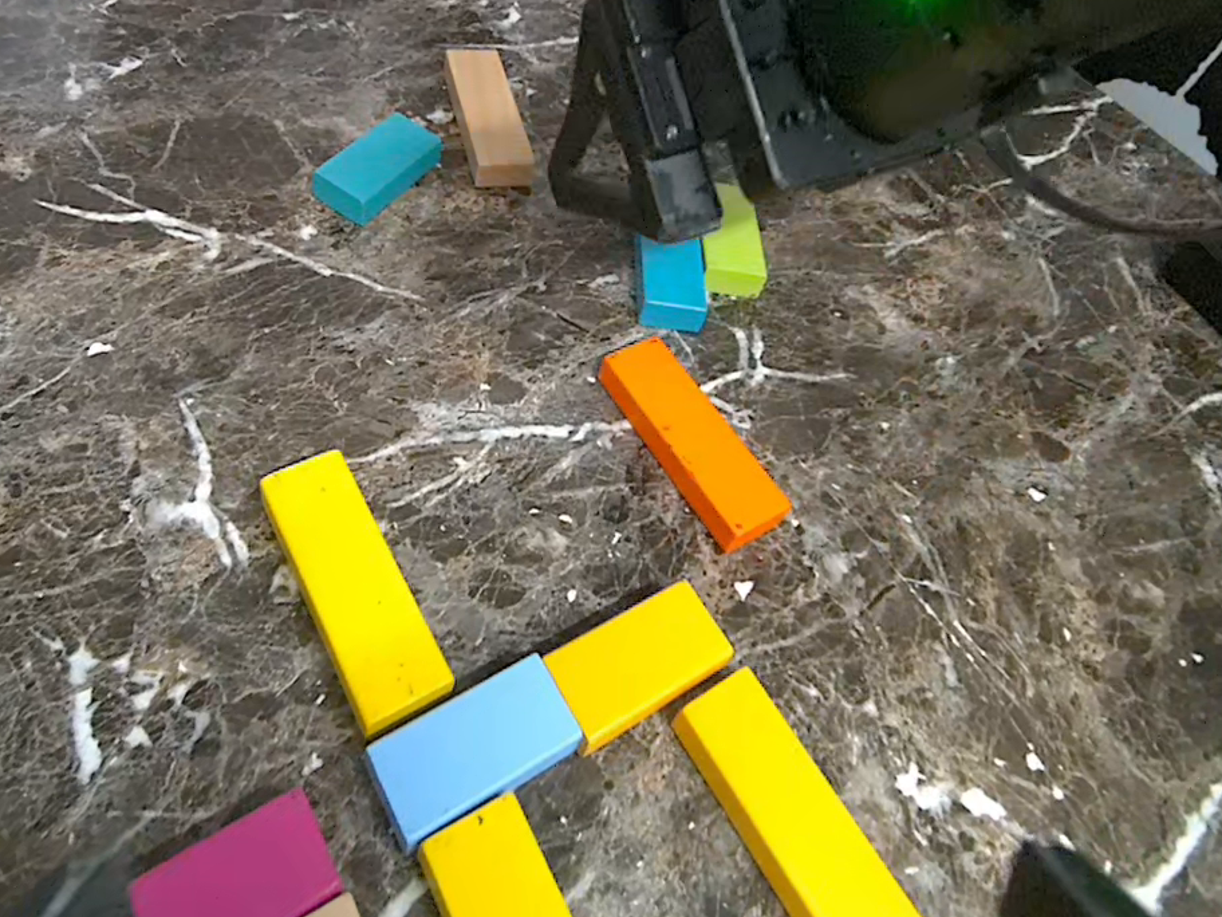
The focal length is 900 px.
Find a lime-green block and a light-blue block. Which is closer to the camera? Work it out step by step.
Lime-green block: at (742, 263), depth: about 42.5 cm
Light-blue block: at (501, 727), depth: about 27.5 cm
Depths: 27.5 < 42.5
Answer: light-blue block
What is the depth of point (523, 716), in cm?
27.8
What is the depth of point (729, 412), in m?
0.388
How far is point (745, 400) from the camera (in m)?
0.394
